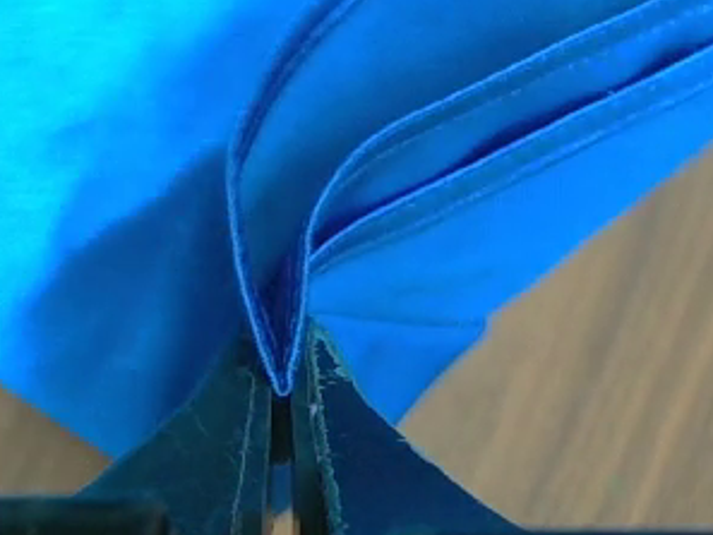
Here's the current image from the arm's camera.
Question: Taking depth into account, what's the distance between the spot at (70, 425) and the spot at (243, 346)?
Answer: roughly 0.067 meters

Question: From the camera, how far is the spot at (243, 346)?
Answer: Somewhere near 0.133 meters.

Question: Tell me how far it is between the spot at (313, 399) and the spot at (642, 315).
Answer: About 0.137 meters, straight-line.

